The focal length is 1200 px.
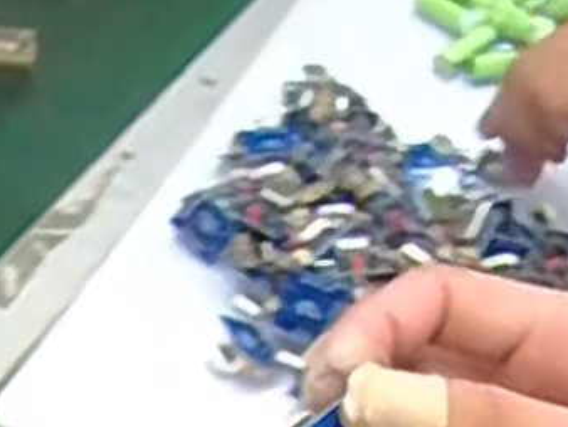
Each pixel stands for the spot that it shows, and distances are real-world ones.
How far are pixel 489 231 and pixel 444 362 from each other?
0.251 metres

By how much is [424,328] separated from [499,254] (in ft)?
0.841

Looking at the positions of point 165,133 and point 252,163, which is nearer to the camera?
point 252,163

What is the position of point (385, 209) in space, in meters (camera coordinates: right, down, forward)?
(0.043, -0.002, 0.516)

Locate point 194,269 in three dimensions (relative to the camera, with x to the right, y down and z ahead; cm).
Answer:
(-3.9, 2.4, 51.4)

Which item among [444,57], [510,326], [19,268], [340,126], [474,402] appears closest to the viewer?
[474,402]

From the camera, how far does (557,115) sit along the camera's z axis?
520 mm

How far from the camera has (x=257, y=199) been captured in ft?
1.666

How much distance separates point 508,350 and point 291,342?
0.693ft

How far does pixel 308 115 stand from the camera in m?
0.582

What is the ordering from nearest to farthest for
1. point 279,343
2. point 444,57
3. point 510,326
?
1. point 510,326
2. point 279,343
3. point 444,57

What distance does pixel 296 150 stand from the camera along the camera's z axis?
0.564 m

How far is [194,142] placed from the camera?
1.983 feet

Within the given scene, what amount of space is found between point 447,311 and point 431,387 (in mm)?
28

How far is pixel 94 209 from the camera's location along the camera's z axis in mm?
562

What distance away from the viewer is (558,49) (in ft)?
1.629

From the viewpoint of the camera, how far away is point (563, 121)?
52.1cm

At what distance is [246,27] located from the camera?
73.4cm

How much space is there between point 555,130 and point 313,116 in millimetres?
115

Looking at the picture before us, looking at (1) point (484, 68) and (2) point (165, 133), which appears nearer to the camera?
(2) point (165, 133)

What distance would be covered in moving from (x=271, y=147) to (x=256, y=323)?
4.41 inches

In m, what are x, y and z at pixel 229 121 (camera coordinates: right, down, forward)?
(-0.028, -0.047, 0.614)
